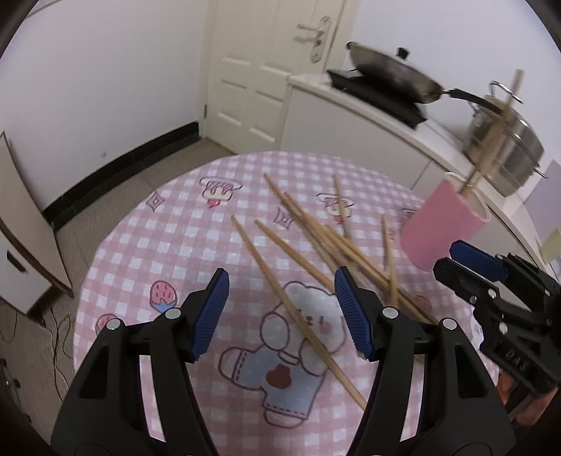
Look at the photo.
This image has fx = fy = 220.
Which is nearer in depth, point (139, 337) or point (382, 276)? -> Point (139, 337) is closer to the camera.
So how far away from us is point (400, 193) in this picture? -> Its depth is about 33.3 centimetres.
Estimate how far from the lens point (437, 321) is. -> 18.4 centimetres, roughly.
